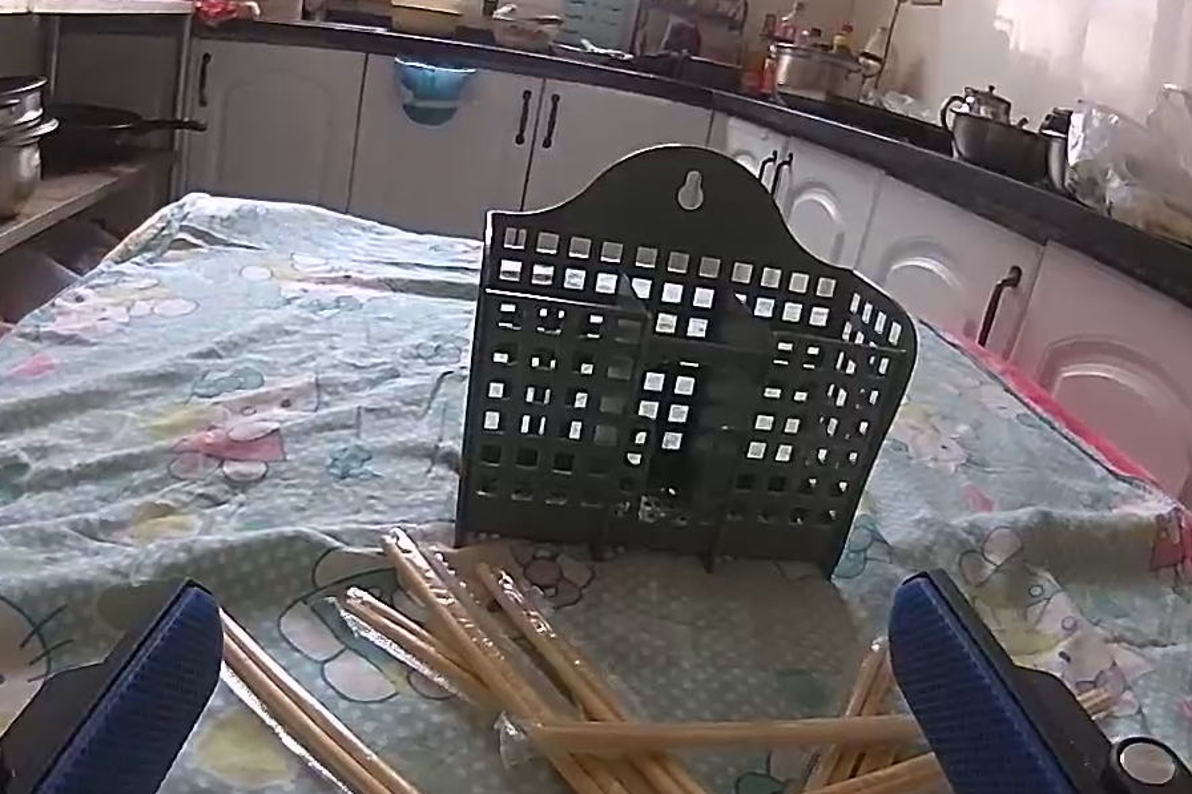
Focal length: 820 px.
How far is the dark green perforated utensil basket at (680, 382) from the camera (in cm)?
36.1
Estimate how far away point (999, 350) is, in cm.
82.9
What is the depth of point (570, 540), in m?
0.341
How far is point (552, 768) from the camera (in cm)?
22.5
